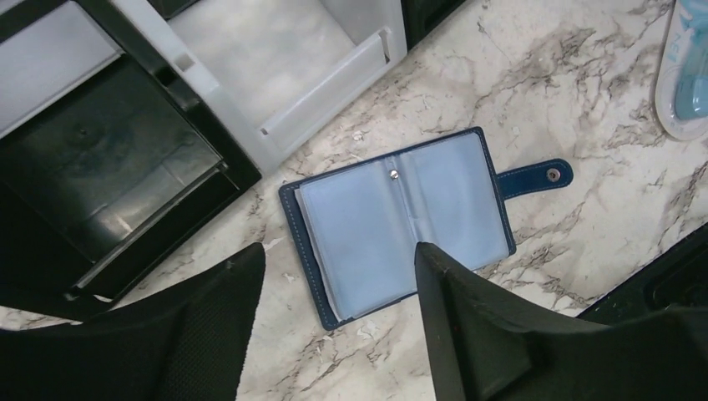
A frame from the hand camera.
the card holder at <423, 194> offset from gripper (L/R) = Right 2.2in
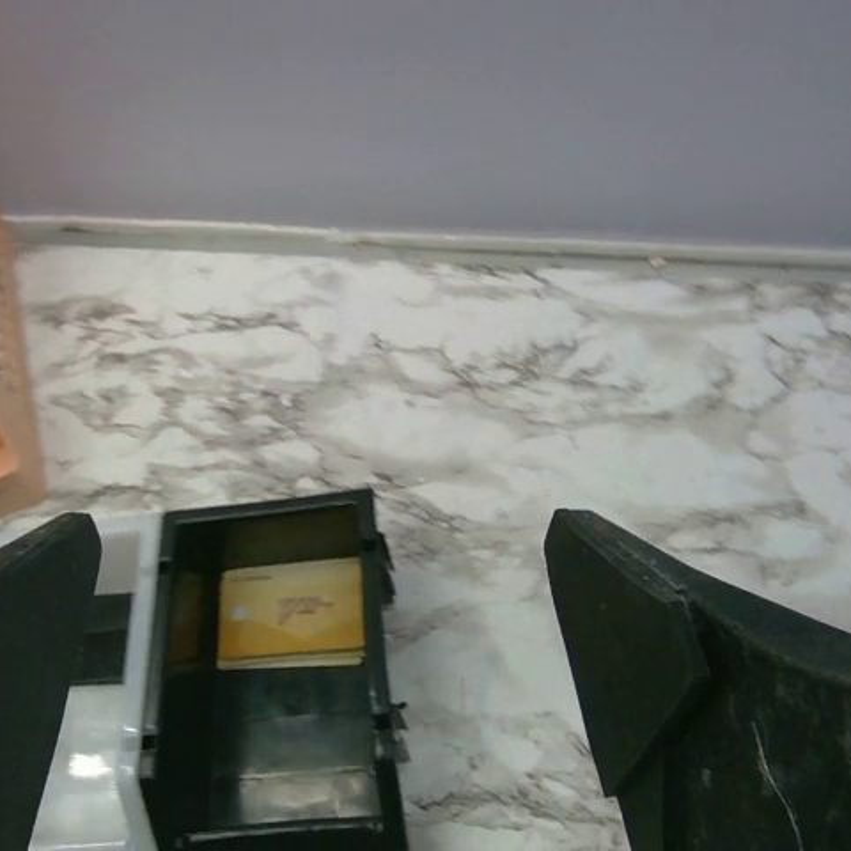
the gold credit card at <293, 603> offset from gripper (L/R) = Left 1.2in
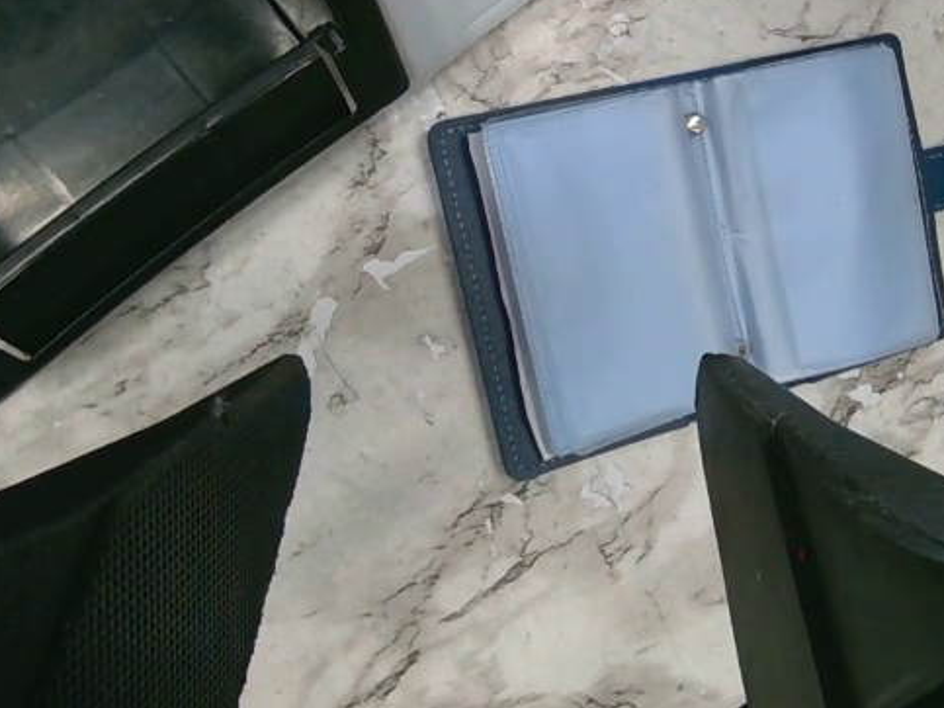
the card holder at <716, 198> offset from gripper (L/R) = Right 2.4in
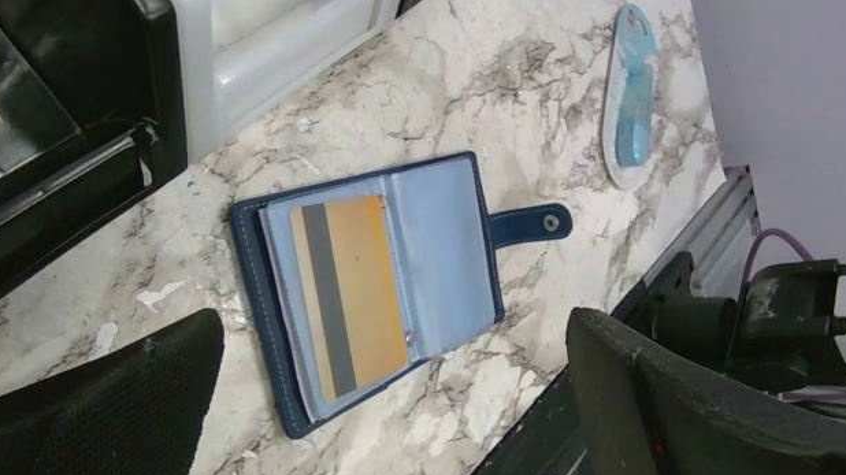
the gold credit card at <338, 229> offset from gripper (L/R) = Left 1.2in
